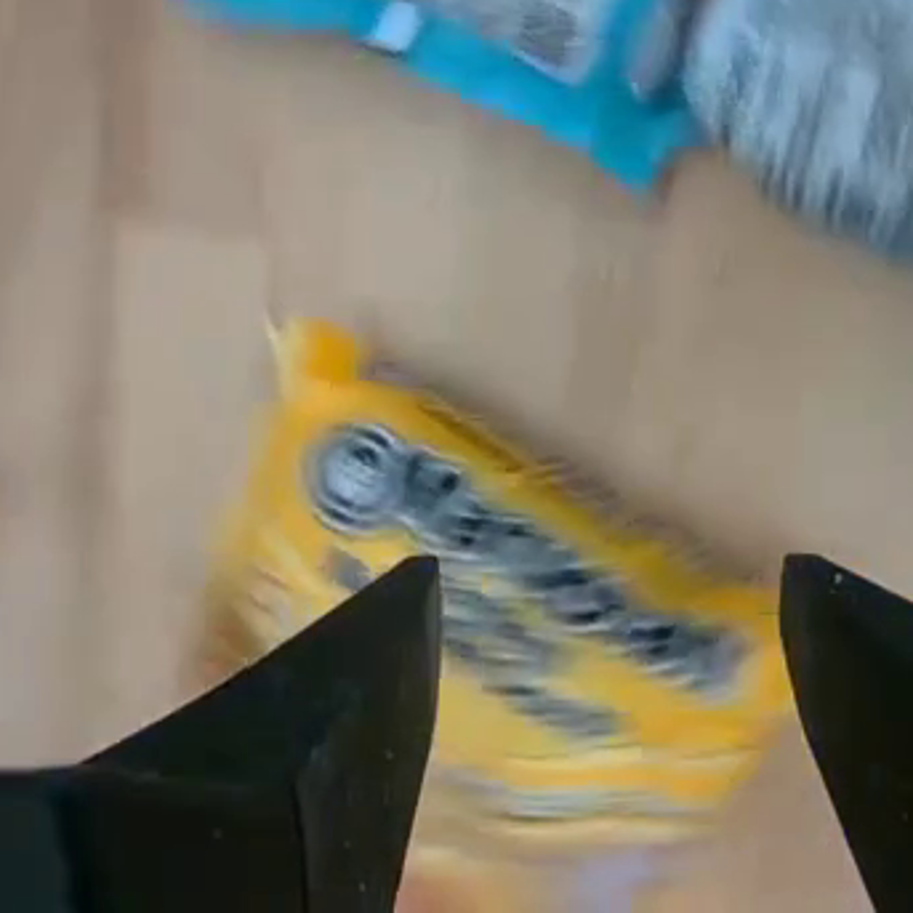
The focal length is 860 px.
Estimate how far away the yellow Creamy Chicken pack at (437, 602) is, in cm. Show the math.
Physical span ~ 14.1 cm
Edges: (246, 486), (736, 783)
Apparent span = sqrt((736 - 246)**2 + (783 - 486)**2) = 573 px
Distance from the camera = focal length * physical span / apparent span = 860 * 14.1 / 573 = 21.2 cm
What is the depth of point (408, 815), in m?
0.089
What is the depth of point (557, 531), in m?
0.190
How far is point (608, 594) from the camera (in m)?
0.191
